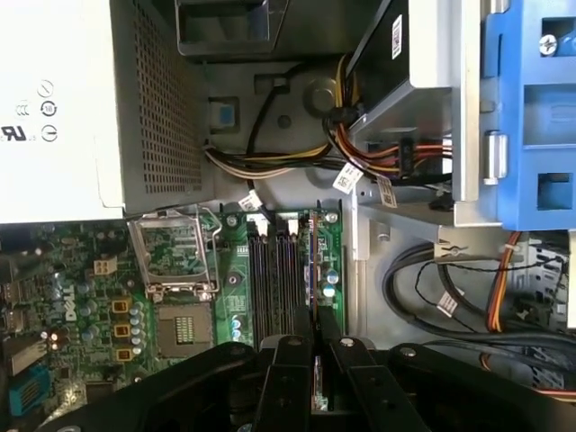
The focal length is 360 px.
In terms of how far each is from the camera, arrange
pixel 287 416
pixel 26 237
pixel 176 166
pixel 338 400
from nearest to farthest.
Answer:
pixel 287 416
pixel 338 400
pixel 176 166
pixel 26 237

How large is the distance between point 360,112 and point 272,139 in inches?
3.63

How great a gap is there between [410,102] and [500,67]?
0.029 meters

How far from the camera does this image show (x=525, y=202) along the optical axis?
10.4 centimetres

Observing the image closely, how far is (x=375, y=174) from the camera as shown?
0.229m

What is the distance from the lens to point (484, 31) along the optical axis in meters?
0.107

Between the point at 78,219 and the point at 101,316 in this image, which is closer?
the point at 78,219

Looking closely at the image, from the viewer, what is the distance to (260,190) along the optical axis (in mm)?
264

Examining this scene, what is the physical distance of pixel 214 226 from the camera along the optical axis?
25.0 centimetres

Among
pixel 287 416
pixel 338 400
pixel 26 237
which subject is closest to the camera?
pixel 287 416

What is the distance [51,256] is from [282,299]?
0.172m

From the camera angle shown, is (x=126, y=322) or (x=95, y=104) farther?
(x=126, y=322)

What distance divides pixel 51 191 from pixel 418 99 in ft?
0.414

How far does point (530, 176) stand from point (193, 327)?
0.769 ft

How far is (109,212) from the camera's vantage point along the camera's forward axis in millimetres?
113

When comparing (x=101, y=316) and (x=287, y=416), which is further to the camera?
(x=101, y=316)

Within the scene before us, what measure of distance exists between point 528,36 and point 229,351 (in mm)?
127

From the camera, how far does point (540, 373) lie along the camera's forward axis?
27.2cm

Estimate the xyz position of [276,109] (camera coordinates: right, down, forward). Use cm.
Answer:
(-0.9, -8.1, 26.0)

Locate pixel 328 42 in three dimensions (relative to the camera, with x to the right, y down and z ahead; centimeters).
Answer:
(2.5, -11.0, 21.9)

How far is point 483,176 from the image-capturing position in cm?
11.2

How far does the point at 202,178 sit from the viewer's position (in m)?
0.227

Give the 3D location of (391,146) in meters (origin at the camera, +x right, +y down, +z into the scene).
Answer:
(0.069, -0.050, 0.238)
